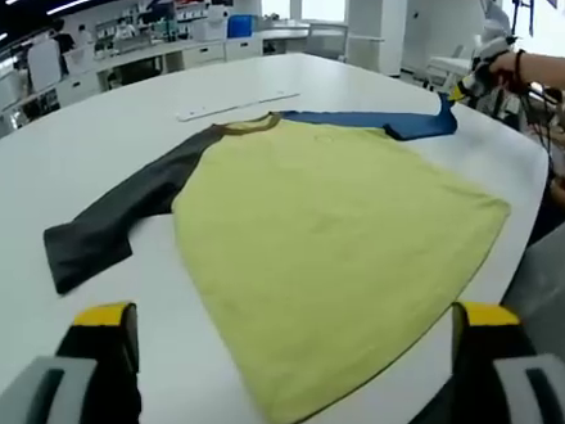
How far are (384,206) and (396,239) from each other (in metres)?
0.053

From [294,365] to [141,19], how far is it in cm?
668.8

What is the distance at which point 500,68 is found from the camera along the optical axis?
0.309 m

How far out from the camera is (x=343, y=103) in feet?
1.892

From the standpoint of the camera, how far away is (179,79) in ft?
2.761

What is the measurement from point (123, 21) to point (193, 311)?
6.946 m

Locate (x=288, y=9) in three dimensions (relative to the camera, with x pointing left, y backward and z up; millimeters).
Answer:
(-96, -5129, 4781)

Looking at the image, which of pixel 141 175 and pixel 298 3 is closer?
pixel 141 175

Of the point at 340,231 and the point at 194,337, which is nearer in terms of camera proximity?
the point at 194,337

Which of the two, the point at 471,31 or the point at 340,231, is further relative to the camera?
the point at 471,31

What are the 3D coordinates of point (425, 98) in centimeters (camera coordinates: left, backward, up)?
(-41.5, -65.6, 32.5)

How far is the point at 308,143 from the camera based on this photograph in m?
0.411

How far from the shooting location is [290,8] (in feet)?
16.755

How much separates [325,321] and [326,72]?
33.91 inches

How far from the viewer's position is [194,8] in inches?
183.36

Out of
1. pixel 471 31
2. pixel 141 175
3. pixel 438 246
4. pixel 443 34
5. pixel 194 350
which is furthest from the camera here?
pixel 443 34

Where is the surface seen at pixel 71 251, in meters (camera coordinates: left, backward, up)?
(0.230, -0.227, -0.047)

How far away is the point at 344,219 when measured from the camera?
28.1 centimetres

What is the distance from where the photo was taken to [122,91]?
784mm

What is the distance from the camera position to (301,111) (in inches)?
21.07

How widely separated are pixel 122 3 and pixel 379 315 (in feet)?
23.511

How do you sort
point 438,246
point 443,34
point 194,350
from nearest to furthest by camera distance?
point 194,350 → point 438,246 → point 443,34

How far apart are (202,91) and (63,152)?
16.08 inches
